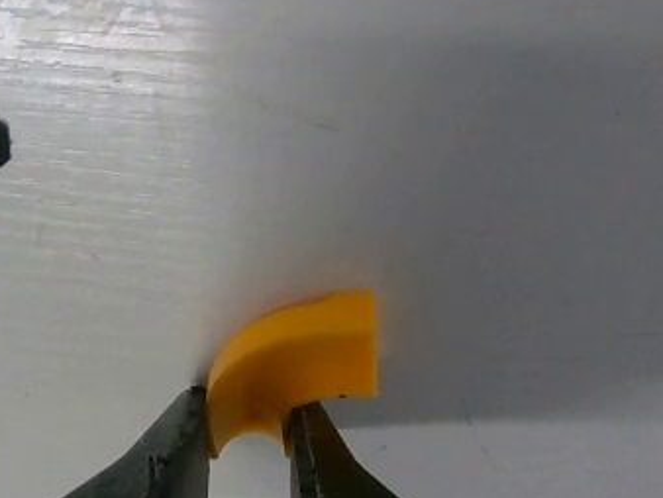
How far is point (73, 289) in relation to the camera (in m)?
0.132

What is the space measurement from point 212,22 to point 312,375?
0.060 meters

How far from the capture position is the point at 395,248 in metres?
0.125

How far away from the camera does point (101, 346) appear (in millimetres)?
139

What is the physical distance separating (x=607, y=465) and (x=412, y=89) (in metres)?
0.089

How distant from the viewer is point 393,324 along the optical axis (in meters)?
0.133

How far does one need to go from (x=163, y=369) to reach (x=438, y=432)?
54 mm

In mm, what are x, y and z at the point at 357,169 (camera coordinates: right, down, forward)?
(4, -12, 117)

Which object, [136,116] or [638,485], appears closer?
[136,116]

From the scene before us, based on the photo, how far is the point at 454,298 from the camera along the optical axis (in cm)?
13.0

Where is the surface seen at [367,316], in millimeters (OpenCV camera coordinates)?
(6, 11, 128)

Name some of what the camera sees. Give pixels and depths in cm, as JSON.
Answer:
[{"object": "curved orange-yellow lego", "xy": [301, 355], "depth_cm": 12.9}]

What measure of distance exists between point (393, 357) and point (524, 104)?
1.99 inches

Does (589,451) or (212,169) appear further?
(589,451)

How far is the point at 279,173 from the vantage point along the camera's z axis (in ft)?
0.386

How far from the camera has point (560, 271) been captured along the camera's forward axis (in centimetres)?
12.6

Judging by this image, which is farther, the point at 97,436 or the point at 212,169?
the point at 97,436

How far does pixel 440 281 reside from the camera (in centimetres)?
12.8
